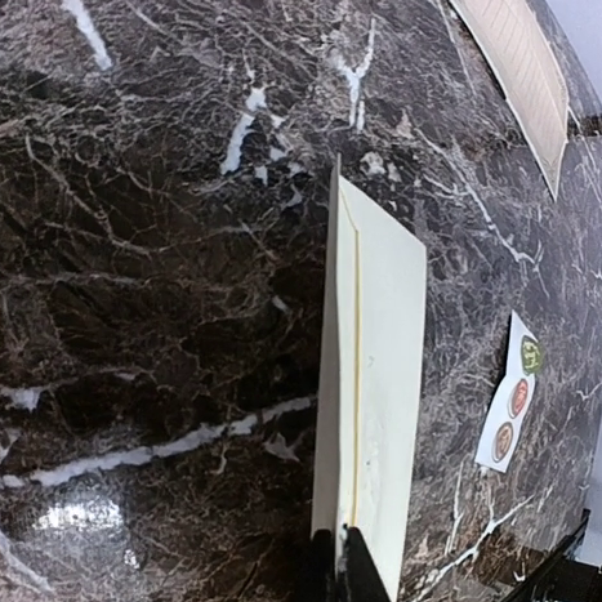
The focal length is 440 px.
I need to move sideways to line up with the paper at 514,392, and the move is 14 cm right.
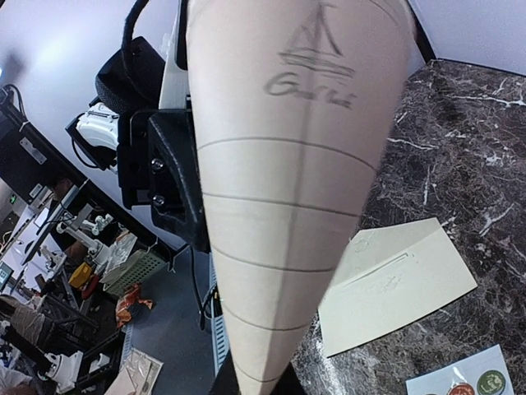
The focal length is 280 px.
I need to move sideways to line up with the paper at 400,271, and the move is 20 cm right.
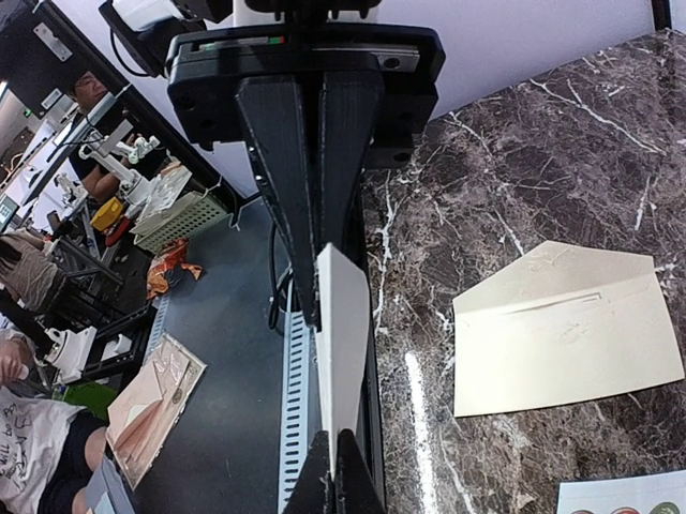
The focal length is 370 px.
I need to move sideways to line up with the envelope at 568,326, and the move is 22 cm right.
